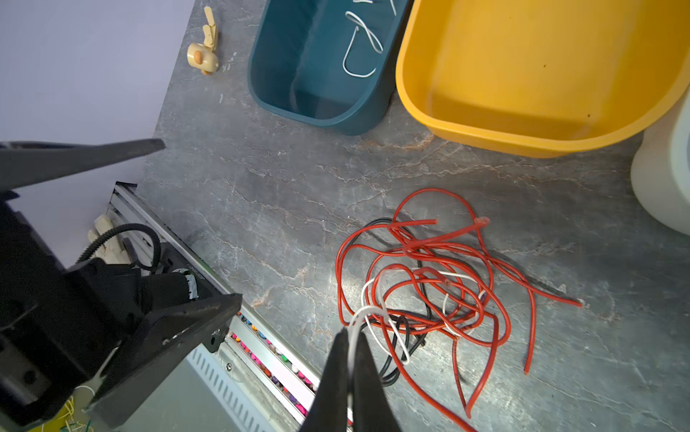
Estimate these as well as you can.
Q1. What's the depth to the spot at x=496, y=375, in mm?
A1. 206 mm from the camera.

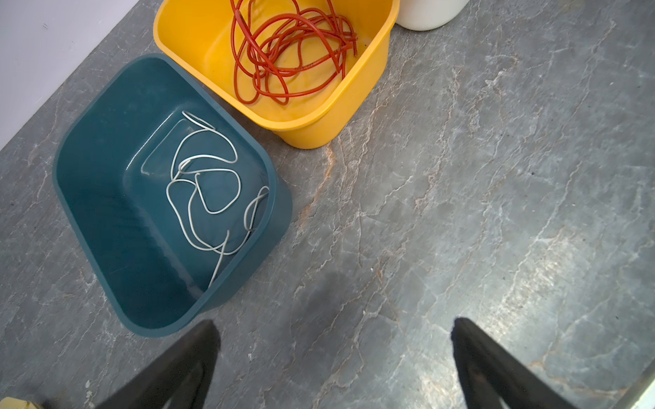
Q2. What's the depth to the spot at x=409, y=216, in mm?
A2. 211 mm from the camera.

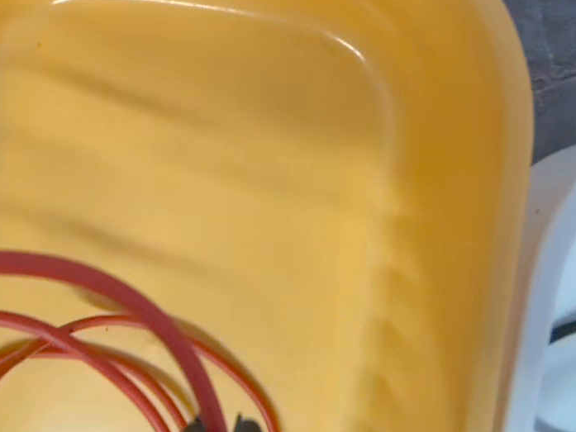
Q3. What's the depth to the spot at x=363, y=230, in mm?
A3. 185 mm from the camera.

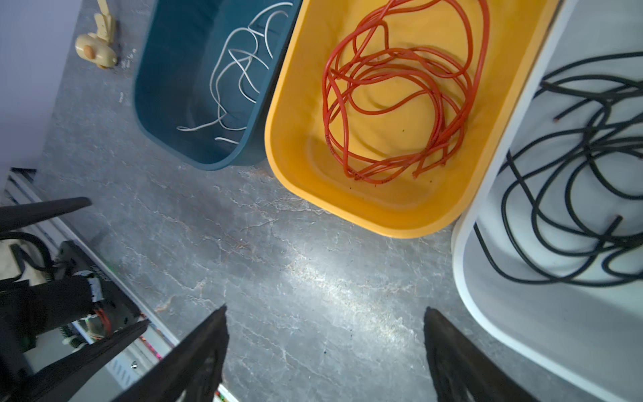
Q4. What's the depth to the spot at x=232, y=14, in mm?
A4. 277 mm from the camera.

